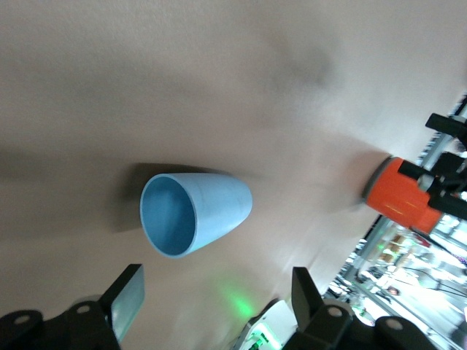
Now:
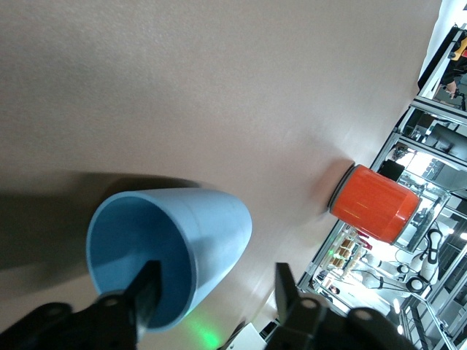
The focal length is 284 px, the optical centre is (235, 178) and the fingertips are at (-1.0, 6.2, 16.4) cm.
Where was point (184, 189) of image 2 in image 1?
[200, 173]
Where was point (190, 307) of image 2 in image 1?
[193, 247]
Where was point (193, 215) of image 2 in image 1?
[200, 191]
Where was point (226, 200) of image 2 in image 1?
[230, 181]
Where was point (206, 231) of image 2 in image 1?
[208, 203]
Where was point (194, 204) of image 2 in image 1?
[203, 184]
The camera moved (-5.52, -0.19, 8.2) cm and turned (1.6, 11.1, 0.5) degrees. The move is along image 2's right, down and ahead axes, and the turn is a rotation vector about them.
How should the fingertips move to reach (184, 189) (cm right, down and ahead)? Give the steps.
Match in image 1: (200, 173)
Lens distortion: small
With the camera's turn undone = (200, 173) rotated by (-1.6, -11.1, -0.5) degrees = (142, 181)
Parallax in x = 142 − 184 = -42 px
Pixels from centre = 142 − 235 = -93 px
Depth = (focal length × move right − pixels from centre × move ahead) ÷ parallax = (284 × (-5.52) − (-93) × 8.2) ÷ (-42) = (-1567.68 − (-762.6)) ÷ (-42) = -805.08 ÷ (-42) = 19.2 cm
Right of the camera = (x − centre x) × depth ÷ focal length = (184 − 235) × 19.2 ÷ 284 = -3.4 cm
Down from the camera = (y − centre y) × depth ÷ focal length = (189 − 178) × 19.2 ÷ 284 = 0.7 cm
Offset = (right, down, depth) − fingertips = (-3.4, 0.7, 19.2) − (-1.0, 6.2, 16.4) = (-2.4, -5.5, 2.8) cm
Between the fingers? no
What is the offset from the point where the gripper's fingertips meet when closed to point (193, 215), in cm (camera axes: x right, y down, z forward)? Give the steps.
Match in image 1: (200, 191)
Lens distortion: small
With the camera's turn undone = (200, 191) rotated by (-1.6, -11.1, -0.5) degrees = (142, 200)
Parallax in x = 142 − 193 = -51 px
Pixels from centre = 142 − 235 = -93 px
Depth = (focal length × move right − pixels from centre × move ahead) ÷ parallax = (284 × (-5.52) − (-93) × 8.2) ÷ (-51) = (-1567.68 − (-762.6)) ÷ (-51) = -805.08 ÷ (-51) = 15.8 cm
Right of the camera = (x − centre x) × depth ÷ focal length = (193 − 235) × 15.8 ÷ 284 = -2.3 cm
Down from the camera = (y − centre y) × depth ÷ focal length = (215 − 178) × 15.8 ÷ 284 = 2.1 cm
Offset = (right, down, depth) − fingertips = (-2.3, 2.1, 15.8) − (-1.0, 6.2, 16.4) = (-1.3, -4.1, -0.6) cm
Between the fingers? no
